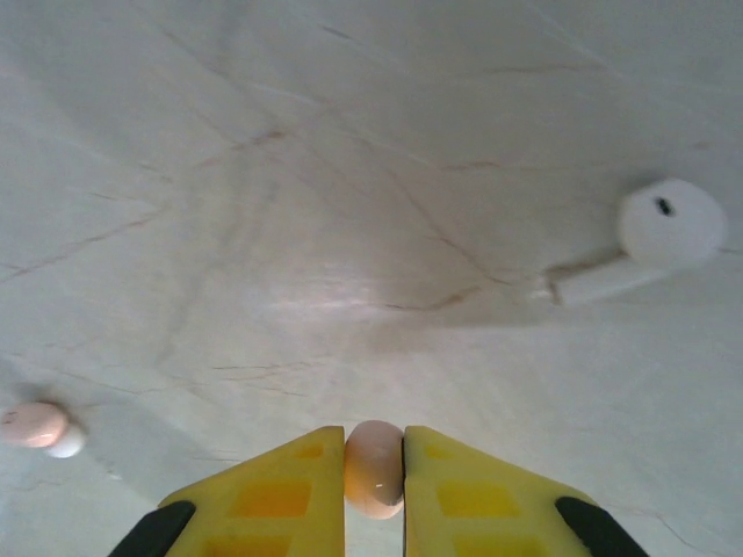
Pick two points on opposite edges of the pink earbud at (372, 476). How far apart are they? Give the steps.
True size ~ 1.8 cm
Edge pixels: (372, 516), (374, 420)
Size in the image = sqrt((374 - 372)**2 + (516 - 420)**2) = 96 px
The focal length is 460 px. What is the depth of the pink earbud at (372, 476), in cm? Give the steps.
Distance from the camera = focal length * true size / size in the image = 460 * 1.8 / 96 = 8.6 cm
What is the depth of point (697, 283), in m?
0.093
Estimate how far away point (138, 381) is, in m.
0.148
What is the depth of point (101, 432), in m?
0.169
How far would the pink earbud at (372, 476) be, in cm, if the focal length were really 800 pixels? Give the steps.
Distance from the camera = focal length * true size / size in the image = 800 * 1.8 / 96 = 15.0 cm
